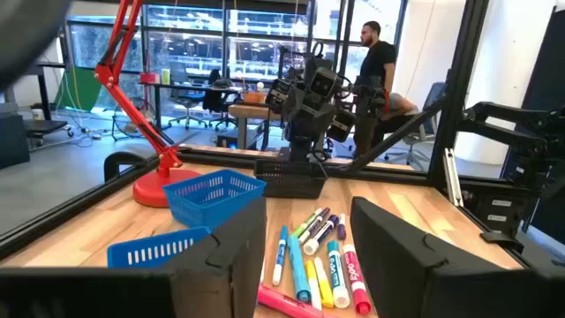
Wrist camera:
- In a depth map where nearer surfaces are rendered brighter, which of the pink marker seen at (274, 299) or the green marker seen at (298, 230) would appear brighter? Format: JSON
- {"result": "the pink marker"}
- Which direction should the green marker seen at (298, 230) be pushed, toward the camera or away from the camera, so it ends up the same distance from the lens as the pink marker seen at (274, 299)? Format: JSON
- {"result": "toward the camera"}
